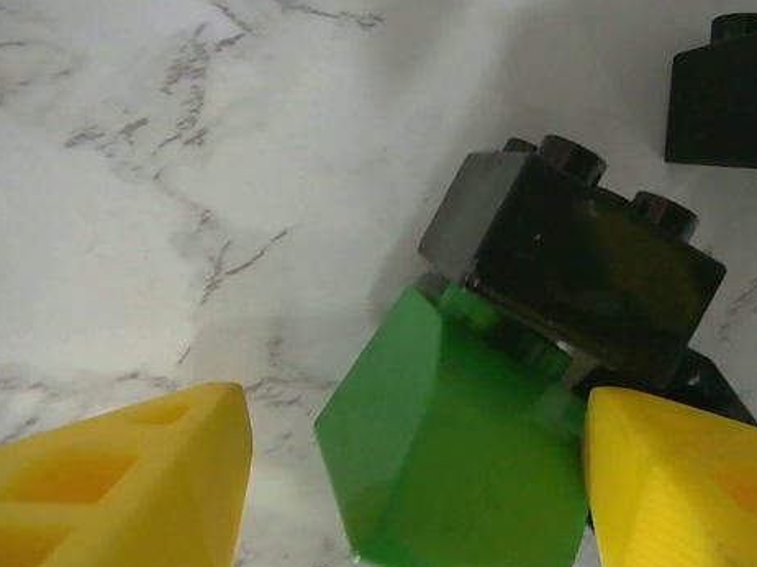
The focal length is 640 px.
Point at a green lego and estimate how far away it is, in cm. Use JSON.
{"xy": [451, 443], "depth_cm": 8.1}
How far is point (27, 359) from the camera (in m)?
0.101
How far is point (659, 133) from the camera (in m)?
0.114
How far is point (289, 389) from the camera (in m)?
0.109
